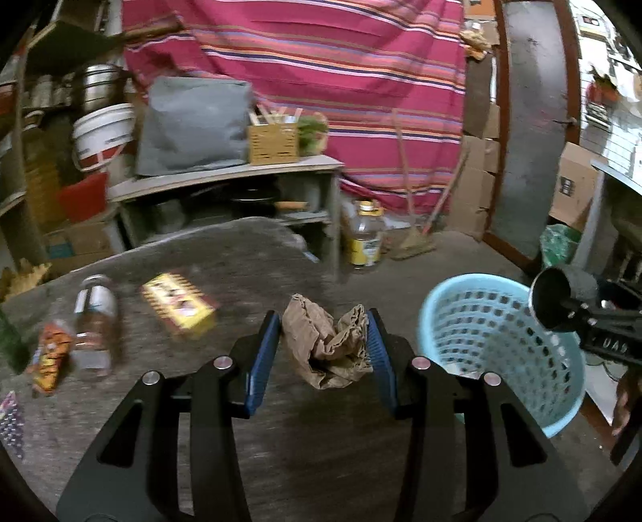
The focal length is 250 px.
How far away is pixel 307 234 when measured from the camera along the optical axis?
107.4 centimetres

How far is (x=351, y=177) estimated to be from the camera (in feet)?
4.111

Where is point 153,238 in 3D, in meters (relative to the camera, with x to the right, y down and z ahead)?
(-0.610, -0.062, 0.753)

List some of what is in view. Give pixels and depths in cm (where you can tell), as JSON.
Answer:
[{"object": "orange snack packet", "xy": [50, 357]}, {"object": "grey table", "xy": [241, 249], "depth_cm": 38.0}, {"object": "blister strip", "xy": [10, 418]}, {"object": "crumpled brown paper bag", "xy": [327, 345], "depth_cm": 10.9}, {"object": "broom", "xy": [413, 237], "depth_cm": 135.0}, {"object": "plastic jar", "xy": [94, 317]}]

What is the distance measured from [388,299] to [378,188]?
63.1 cm

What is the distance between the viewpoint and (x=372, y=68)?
958mm

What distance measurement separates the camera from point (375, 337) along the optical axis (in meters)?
0.095

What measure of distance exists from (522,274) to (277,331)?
1627 millimetres

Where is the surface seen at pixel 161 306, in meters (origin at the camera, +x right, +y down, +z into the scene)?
(-0.186, 0.059, 0.242)

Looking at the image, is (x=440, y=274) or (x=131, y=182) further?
(x=440, y=274)

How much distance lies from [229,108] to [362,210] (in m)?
0.706

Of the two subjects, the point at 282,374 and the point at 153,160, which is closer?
the point at 282,374

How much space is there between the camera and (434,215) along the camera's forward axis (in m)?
1.448

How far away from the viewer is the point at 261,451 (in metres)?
0.137

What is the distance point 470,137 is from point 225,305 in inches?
67.92

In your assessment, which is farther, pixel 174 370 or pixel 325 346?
pixel 174 370

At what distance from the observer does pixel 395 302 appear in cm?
101.8

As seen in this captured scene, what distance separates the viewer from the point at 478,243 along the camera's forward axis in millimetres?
1456
